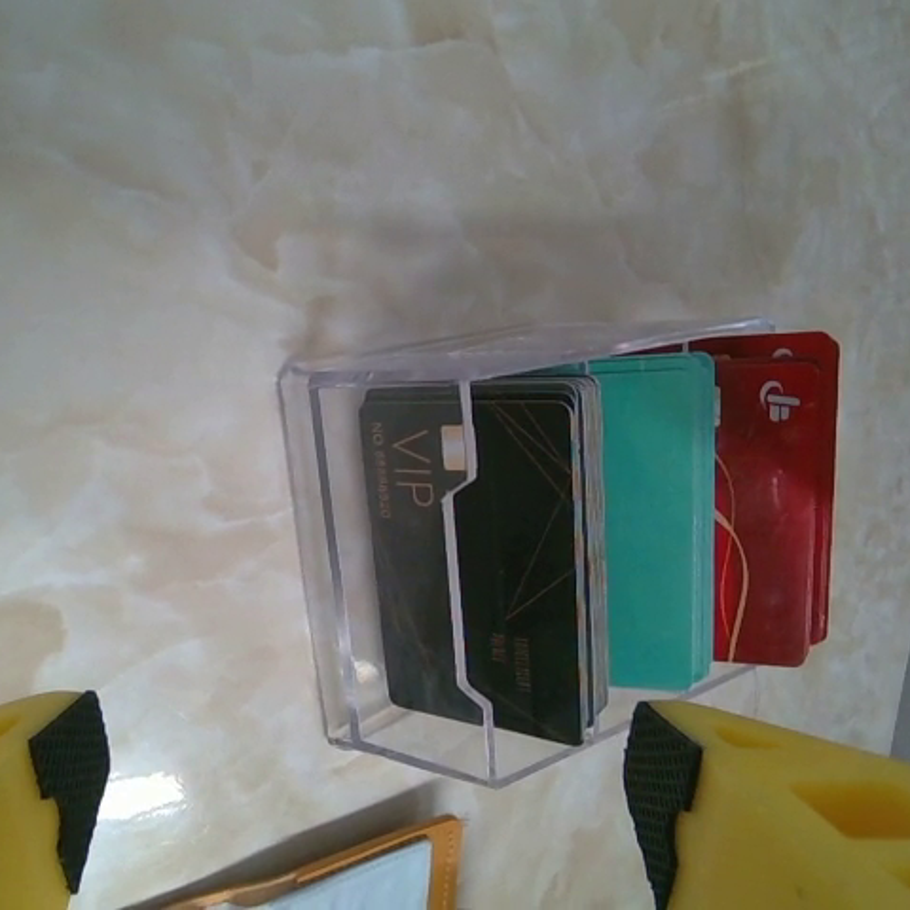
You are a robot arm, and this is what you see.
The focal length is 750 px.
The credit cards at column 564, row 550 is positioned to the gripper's right.
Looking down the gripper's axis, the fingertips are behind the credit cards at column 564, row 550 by 73 mm.
